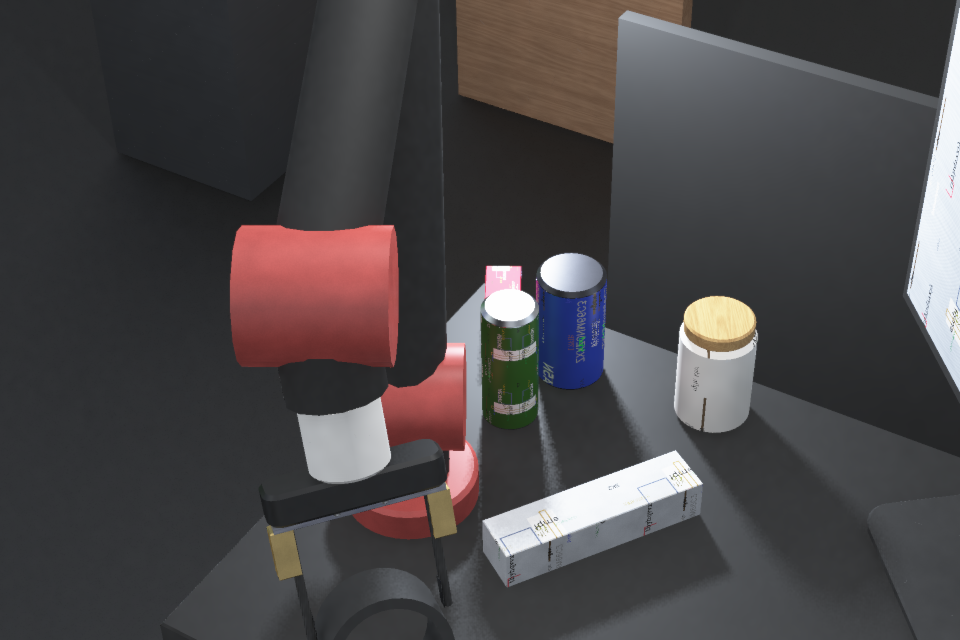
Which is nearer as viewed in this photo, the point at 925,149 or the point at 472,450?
the point at 472,450

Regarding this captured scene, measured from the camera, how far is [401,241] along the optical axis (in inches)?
54.90

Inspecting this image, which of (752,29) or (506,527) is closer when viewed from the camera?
(506,527)

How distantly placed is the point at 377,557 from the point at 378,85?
1.639 feet

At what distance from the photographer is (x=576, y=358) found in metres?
1.652

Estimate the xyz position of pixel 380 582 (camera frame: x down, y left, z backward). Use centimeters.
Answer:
(18.5, 7.0, -123.0)

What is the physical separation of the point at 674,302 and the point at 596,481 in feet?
2.046

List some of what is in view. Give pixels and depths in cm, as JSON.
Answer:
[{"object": "jar", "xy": [715, 364], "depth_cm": 157.2}, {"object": "box", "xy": [591, 518], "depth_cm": 149.8}]

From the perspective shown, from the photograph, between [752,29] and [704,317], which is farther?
[752,29]

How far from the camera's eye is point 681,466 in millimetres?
1545

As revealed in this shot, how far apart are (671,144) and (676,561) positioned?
2.046 ft

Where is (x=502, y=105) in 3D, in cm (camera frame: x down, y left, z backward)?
(-41.0, -4.3, -333.4)

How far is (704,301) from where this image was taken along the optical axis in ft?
5.249

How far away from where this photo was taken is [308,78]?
1193mm

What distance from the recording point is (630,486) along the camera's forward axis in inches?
60.11

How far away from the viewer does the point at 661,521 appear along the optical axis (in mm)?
1534

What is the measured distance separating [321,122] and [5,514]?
1.554 metres

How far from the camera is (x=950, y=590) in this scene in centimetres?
147.0
